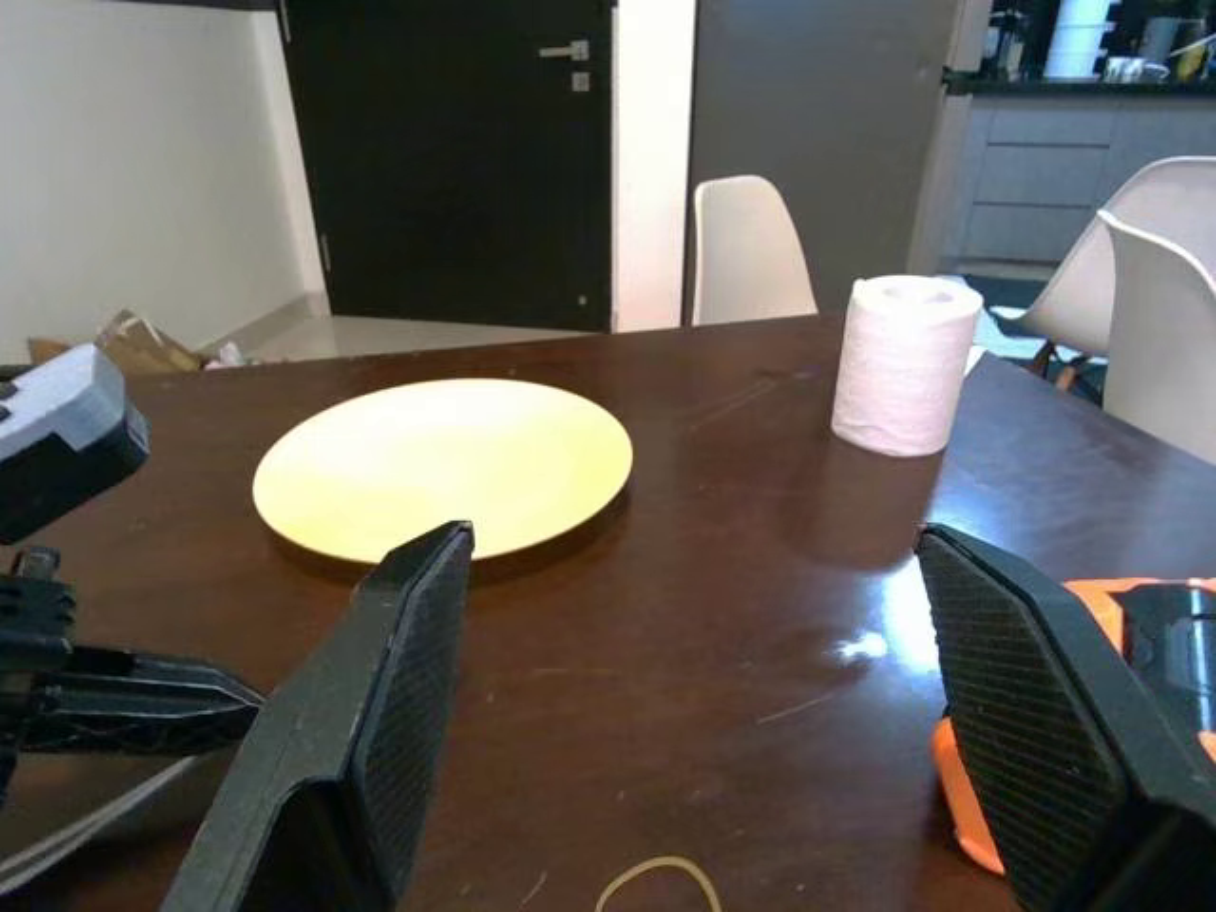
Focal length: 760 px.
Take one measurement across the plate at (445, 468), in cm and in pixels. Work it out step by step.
Physical span: about 21.2 cm
Edges: (254, 476), (632, 462)
Span in the image = sqrt((632 - 254)^2 + (476 - 462)^2) = 378 px
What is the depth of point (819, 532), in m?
0.407
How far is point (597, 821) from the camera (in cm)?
25.3
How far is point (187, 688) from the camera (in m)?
0.232
